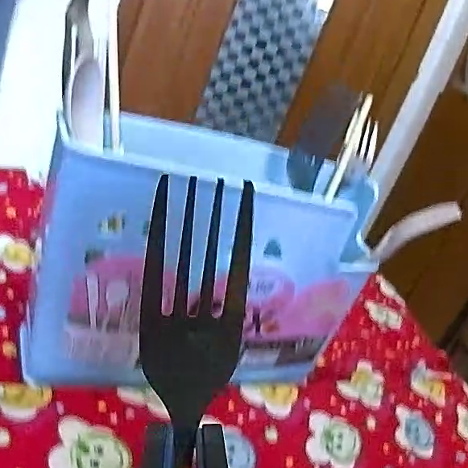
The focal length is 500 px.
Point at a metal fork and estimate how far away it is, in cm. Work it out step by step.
Position in the image: (188, 347)
Edge pixels: (140, 314), (242, 325)
Span in pixels = sqrt((242 - 140)^2 + (325 - 314)^2) = 103 px
Real span ≈ 2.8 cm
Depth = focal length * real span / span in pixels = 500 * 2.8 / 103 = 13.6 cm
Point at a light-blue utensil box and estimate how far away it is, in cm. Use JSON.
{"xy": [312, 263], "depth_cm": 25.3}
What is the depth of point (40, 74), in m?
1.296
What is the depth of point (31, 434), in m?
0.219
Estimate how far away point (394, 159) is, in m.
1.403
